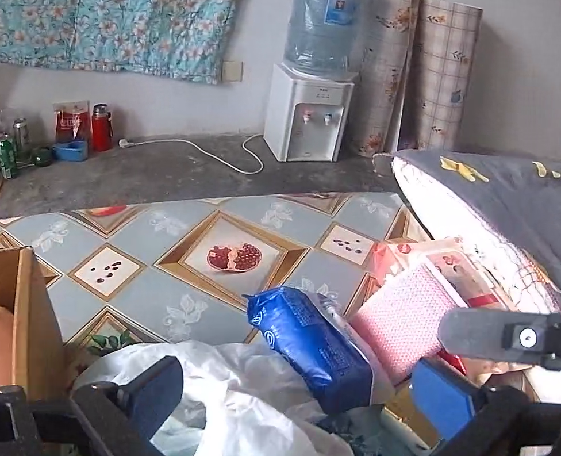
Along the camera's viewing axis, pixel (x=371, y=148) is 1.863 meters out.
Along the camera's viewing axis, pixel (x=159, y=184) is 1.497 meters out.
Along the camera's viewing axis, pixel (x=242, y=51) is 1.650 meters out.
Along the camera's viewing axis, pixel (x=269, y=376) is 0.274 meters out.
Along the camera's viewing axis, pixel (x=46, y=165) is 1.528 meters out.
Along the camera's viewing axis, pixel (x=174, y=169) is 1.594 meters out.
